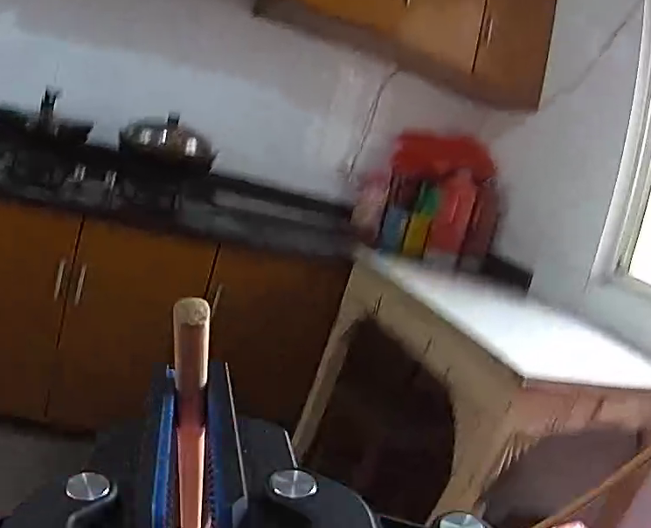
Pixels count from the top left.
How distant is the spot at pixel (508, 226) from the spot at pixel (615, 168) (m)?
The spot at pixel (615, 168) and the spot at pixel (508, 226) sit about 0.55 m from each other.
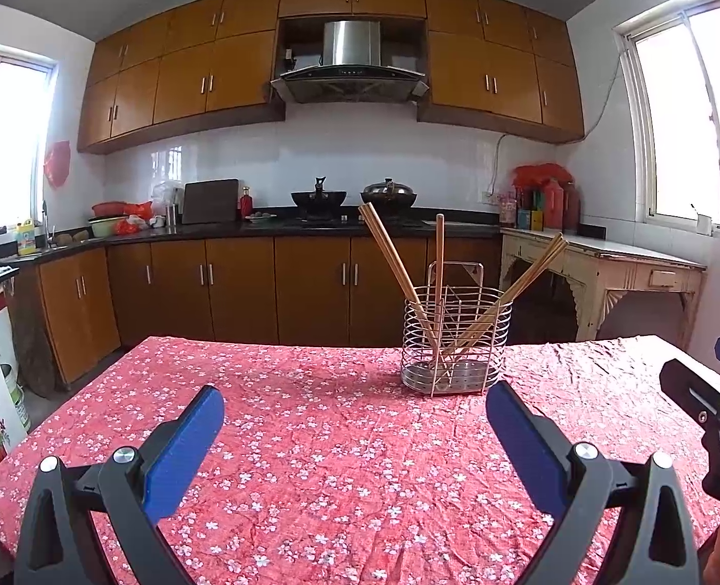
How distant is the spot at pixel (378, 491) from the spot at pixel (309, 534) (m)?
The spot at pixel (309, 534) and the spot at pixel (378, 491) sit about 0.08 m from each other.
